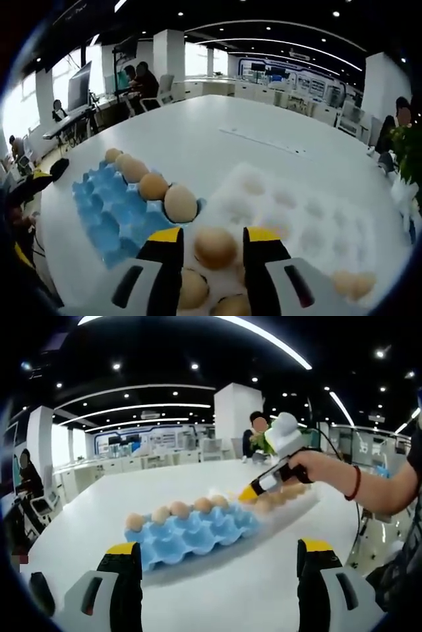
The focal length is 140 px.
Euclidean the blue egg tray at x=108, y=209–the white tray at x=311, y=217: 267 mm.
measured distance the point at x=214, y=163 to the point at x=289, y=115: 619 mm.
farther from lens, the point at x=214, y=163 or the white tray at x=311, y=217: The point at x=214, y=163.
